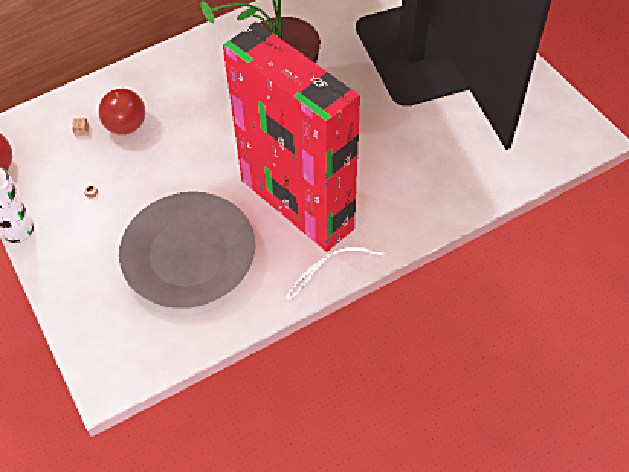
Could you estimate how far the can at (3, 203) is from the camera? 1.24m
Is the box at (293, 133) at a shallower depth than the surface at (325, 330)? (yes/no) Yes
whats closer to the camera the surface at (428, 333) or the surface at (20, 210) The surface at (20, 210)
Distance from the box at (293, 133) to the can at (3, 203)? 0.45m
